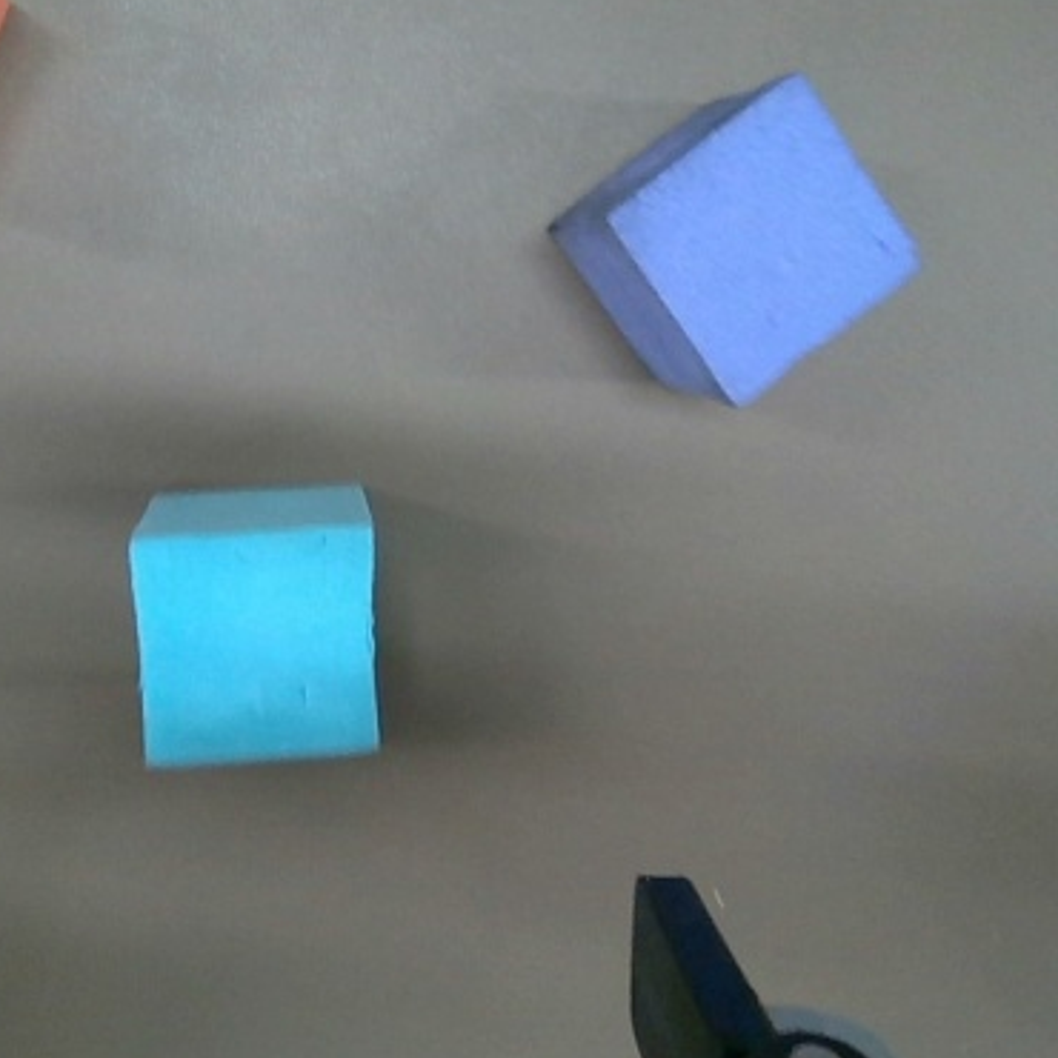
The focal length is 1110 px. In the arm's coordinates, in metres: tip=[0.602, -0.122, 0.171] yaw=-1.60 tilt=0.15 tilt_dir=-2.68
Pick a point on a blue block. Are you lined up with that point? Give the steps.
Blue block: at (253, 576)
Spot straight below the gripper: (306, 630)
Error right in the image ≈ -0.012 m
Error up in the image ≈ 0.015 m
Image right, in the arm's axes = (cos(yaw), sin(yaw)) = (cos(-1.60), sin(-1.60)) = (-0.029, -1.000)
Image up, in the arm's axes = (-sin(yaw), cos(yaw)) = (1.000, -0.029)
Move = error right * image right + error up * image up = -0.012 * (-0.029, -1.000) + 0.015 * (1.000, -0.029) = (0.015, 0.012) m
Goal = tip + move = (0.602, -0.122) + (0.015, 0.012) = (0.617, -0.110) m
Length of the move = sqrt(0.015^2 + 0.012^2) = 0.019 m
Lined up (within 0.02 m)? 0.019 < 0.02, so yes
